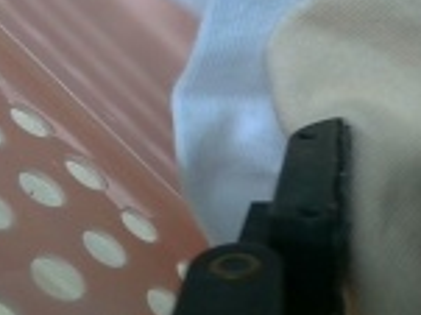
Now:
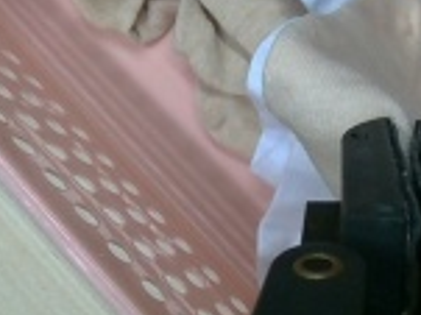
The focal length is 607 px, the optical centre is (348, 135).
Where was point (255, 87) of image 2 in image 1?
out of view
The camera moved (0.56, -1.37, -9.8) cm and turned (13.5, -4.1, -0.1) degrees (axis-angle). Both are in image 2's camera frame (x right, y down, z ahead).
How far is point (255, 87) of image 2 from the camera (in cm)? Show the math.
Same point in image 1: out of view, so can't triangulate
Depth by eye ≈ 21.3 cm
